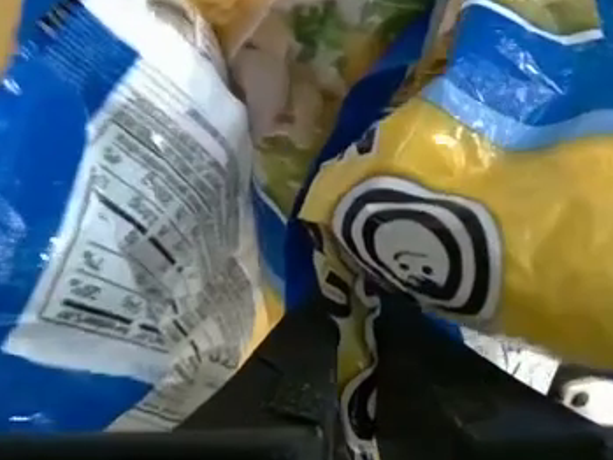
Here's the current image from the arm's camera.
depth at pixel (396,441) (centimeters): 8.2
far object pixel (248,416) vs pixel (378,322): pixel (378,322)
pixel (450,352) z-depth (centimeters): 7.7
camera depth of pixel (397,283) (centimeters): 8.7
viewer distance to pixel (496,443) (centimeters): 5.5
pixel (471,369) z distance from camera (centimeters): 7.2
